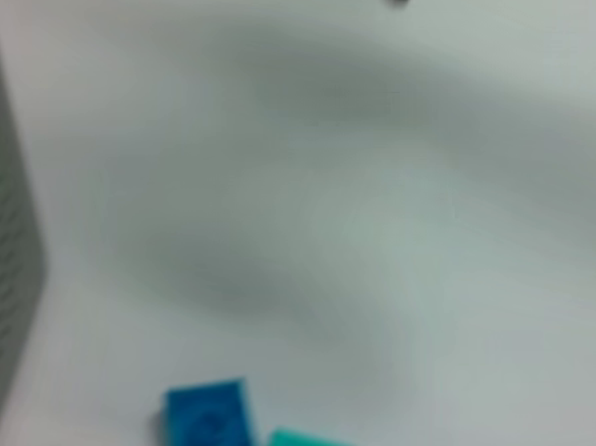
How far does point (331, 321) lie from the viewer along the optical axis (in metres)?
0.349

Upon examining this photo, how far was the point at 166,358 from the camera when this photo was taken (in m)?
0.331

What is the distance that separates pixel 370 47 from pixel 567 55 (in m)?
0.114

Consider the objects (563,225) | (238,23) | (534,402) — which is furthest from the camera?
(238,23)

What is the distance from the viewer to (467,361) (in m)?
0.343

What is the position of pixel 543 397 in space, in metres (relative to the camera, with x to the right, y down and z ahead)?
(0.100, 0.072, 0.336)

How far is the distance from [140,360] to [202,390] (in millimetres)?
32

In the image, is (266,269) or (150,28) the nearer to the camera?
(266,269)

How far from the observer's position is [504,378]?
33.9 centimetres

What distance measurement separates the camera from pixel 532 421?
1.078 ft

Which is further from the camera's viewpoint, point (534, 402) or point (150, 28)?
point (150, 28)

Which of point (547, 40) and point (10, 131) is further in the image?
point (547, 40)

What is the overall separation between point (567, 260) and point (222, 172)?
0.168m

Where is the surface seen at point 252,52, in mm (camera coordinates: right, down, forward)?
(-25, -95, 456)

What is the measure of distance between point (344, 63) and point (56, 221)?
184mm

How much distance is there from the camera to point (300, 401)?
1.063 ft

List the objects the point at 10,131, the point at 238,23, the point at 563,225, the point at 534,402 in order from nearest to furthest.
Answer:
the point at 10,131, the point at 534,402, the point at 563,225, the point at 238,23

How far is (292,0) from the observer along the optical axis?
19.22 inches

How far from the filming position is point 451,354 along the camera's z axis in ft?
1.129

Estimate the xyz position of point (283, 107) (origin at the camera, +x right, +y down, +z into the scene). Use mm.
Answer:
(-8, -61, 431)

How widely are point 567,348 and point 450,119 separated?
142 mm

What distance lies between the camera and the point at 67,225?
0.371m

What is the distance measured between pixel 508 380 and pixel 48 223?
0.701ft
